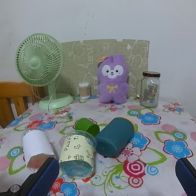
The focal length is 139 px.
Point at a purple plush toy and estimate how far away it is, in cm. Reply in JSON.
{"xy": [113, 79], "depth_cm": 56.5}
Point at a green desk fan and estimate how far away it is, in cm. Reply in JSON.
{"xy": [39, 64], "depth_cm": 43.1}
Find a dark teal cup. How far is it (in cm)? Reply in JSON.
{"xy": [115, 137], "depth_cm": 29.7}
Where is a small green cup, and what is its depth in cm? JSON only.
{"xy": [88, 126], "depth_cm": 34.1}
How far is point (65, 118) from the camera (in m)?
0.477
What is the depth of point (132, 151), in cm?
32.3
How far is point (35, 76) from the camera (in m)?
0.453
